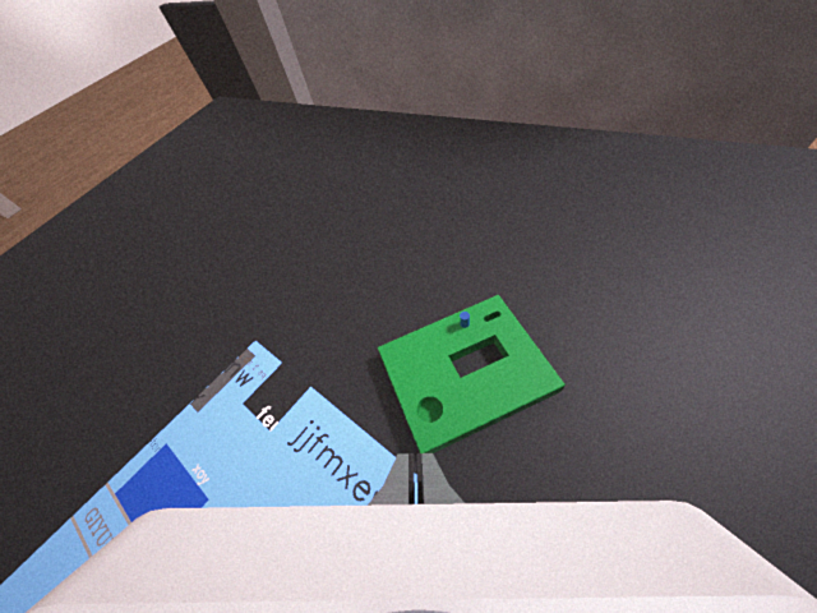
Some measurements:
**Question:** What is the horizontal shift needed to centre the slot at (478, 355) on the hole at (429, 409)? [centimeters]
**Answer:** Approximately 4.5 cm.

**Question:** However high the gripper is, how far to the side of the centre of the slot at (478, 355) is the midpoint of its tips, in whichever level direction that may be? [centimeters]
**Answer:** Approximately 7.9 cm.

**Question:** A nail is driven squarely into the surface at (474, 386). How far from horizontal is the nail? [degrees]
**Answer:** Approximately 90°.

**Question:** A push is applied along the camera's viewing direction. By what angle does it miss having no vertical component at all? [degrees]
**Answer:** Approximately 55°.

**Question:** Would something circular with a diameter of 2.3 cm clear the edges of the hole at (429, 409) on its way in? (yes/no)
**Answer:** No.

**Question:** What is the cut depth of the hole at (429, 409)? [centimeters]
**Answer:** Approximately 0.9 cm.

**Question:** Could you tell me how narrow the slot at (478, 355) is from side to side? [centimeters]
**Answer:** Approximately 1.7 cm.

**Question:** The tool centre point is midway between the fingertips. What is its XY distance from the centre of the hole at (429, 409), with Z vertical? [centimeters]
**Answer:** Approximately 4.0 cm.

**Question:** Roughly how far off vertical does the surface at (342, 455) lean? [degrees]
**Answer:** Approximately 90°.

